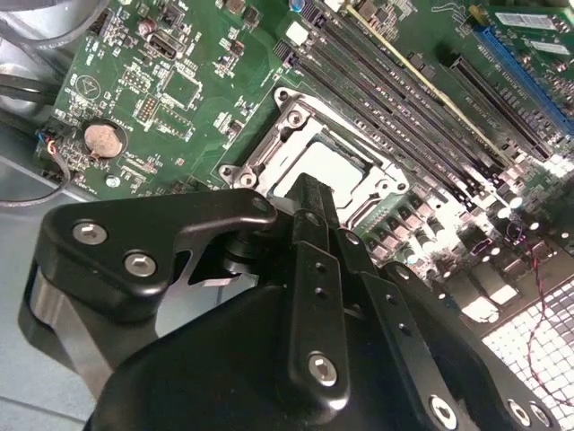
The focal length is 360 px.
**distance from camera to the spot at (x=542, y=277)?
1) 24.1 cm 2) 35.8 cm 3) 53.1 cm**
1

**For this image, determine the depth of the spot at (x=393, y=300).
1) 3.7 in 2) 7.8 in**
1

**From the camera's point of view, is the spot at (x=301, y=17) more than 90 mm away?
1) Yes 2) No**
1

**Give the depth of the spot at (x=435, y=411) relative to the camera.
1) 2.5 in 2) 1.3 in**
1

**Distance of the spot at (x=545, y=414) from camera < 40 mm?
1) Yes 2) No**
2

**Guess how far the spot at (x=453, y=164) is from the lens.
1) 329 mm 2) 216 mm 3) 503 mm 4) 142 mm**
2

